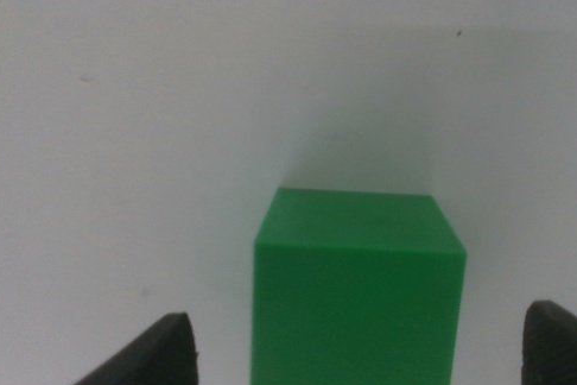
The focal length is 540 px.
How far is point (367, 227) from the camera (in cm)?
14.1
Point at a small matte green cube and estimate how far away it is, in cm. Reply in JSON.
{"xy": [361, 252], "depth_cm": 12.7}
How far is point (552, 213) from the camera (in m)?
0.17
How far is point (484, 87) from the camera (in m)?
0.16
